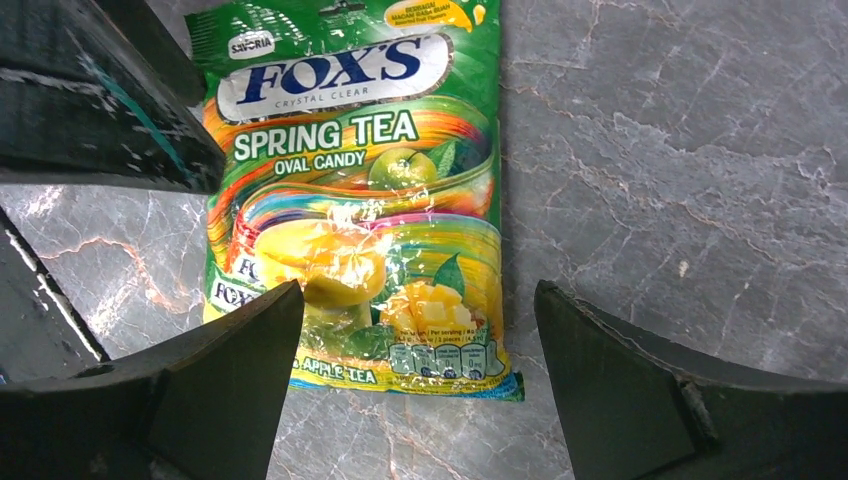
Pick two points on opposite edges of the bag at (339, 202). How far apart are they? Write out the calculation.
Physical size ≈ 11.2 cm
Edge pixels: (208, 210), (498, 193)
Apparent size = √((498 - 208)² + (210 - 193)²) = 290 px
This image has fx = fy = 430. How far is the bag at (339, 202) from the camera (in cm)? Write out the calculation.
Depth = focal length × physical size / apparent size = 430 × 11.2 / 290 = 16.6 cm
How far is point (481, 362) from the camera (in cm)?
14.3
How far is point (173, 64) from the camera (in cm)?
17.7
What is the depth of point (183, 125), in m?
0.111
